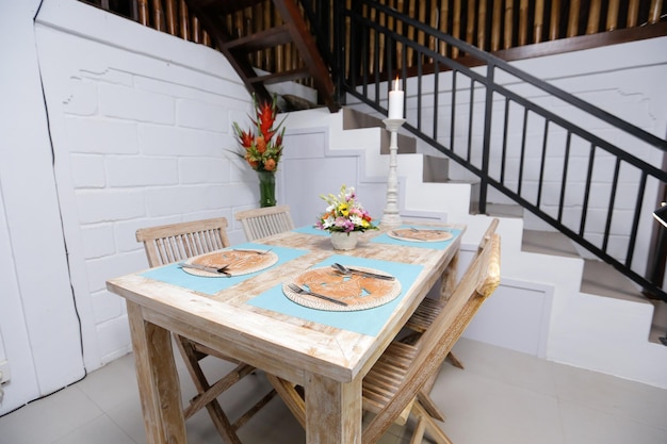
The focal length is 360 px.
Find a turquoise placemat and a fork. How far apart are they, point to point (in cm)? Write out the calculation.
Turquoise placemat: at (347, 316), depth ≈ 84.3 cm
Fork: at (313, 294), depth ≈ 93.2 cm
Offset across the image ≈ 9.1 cm
Depth offset = 93.2 - 84.3 = 8.9 cm
Straight-line distance = √(offset across the image² + depth offset²) = √(9.1² + 8.9²) = 12.7 cm
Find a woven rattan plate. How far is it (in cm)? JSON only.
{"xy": [343, 290], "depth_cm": 96.2}
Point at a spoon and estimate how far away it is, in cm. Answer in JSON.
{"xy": [359, 273], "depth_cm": 108.0}
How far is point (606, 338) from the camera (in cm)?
172.5
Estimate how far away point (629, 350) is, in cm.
168.3
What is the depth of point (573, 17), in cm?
238.3
